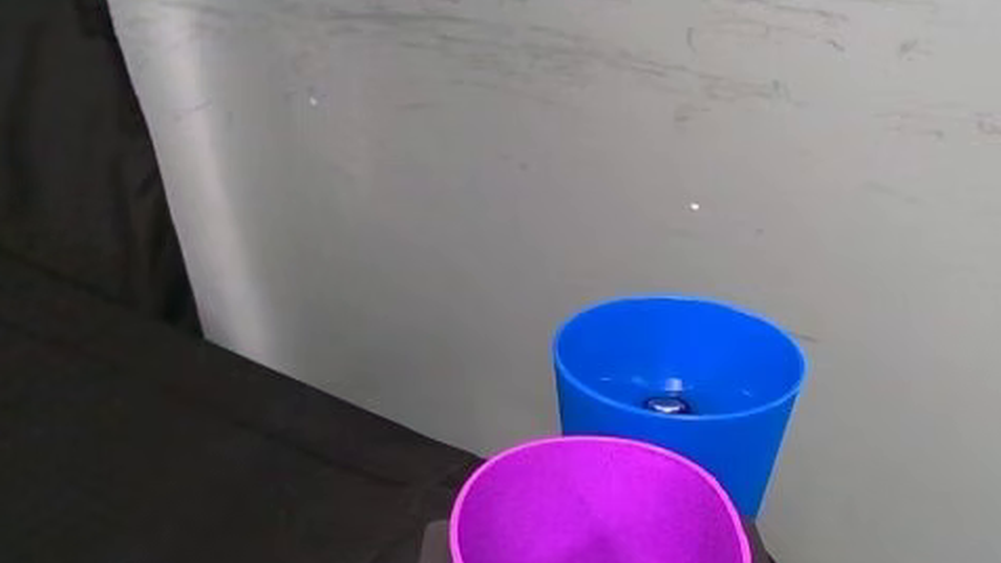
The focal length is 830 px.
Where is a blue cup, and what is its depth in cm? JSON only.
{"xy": [687, 374], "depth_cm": 23.6}
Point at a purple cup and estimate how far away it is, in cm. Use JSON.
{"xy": [599, 547], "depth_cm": 15.4}
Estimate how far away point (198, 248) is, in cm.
102.2
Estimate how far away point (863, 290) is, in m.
0.60
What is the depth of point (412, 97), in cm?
76.0
